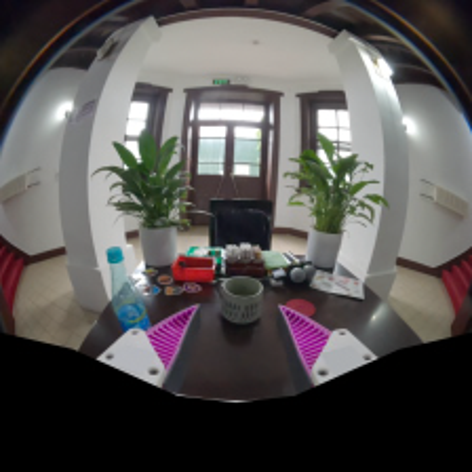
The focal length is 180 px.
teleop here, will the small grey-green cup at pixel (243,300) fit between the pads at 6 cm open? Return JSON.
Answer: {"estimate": false}
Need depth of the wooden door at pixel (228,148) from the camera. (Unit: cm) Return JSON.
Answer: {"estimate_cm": 340.9}
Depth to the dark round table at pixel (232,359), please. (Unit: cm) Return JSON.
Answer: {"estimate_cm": 31.7}
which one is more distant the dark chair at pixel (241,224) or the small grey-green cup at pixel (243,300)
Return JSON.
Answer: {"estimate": "dark chair"}
